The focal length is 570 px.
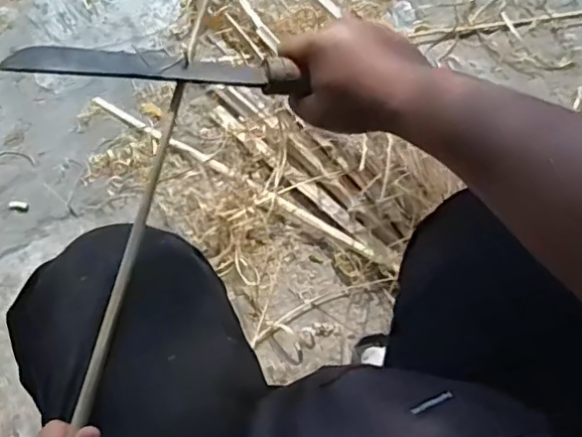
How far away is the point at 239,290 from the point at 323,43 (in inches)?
19.75

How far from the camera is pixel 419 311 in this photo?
1.770 feet

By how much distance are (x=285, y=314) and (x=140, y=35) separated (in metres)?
0.58

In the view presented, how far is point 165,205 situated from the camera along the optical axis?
2.997 feet

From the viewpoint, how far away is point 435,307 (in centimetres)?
52.4

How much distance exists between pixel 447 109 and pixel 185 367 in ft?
0.83

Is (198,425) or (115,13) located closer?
(198,425)

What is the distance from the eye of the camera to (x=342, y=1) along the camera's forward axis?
3.367ft

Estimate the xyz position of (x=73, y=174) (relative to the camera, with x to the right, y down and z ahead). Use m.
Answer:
(-0.367, -0.074, 0.916)

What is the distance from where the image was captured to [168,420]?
411mm

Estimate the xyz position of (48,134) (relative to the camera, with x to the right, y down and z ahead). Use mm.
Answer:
(-428, -147, 939)

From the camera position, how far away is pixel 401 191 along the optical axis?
0.87m

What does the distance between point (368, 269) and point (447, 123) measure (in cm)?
51.0

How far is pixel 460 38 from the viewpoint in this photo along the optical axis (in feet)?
3.71

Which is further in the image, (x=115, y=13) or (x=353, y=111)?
(x=115, y=13)

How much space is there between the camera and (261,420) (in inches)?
16.86

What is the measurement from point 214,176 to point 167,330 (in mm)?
534

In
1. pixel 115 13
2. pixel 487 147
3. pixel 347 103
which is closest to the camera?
pixel 487 147

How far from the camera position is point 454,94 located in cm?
40.9

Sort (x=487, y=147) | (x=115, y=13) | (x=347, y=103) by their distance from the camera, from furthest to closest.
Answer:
1. (x=115, y=13)
2. (x=347, y=103)
3. (x=487, y=147)

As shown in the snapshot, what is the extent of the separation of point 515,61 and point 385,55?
787 millimetres

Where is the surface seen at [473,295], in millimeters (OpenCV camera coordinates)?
(137, 57, 506)
